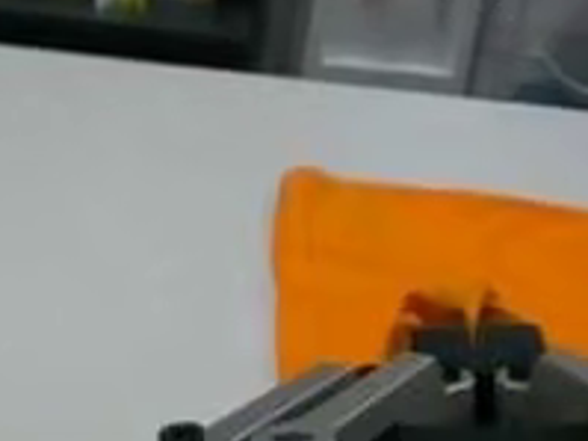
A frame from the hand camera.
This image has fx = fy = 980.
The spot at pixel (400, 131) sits 57.6 cm from the camera.
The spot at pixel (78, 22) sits 163.1 cm from the camera.
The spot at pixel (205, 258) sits 43.3 cm from the camera.
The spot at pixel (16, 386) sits 35.0 cm from the camera.
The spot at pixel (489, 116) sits 61.8 cm from the camera.
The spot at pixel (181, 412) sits 34.8 cm from the camera.
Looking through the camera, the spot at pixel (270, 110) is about 57.5 cm away.
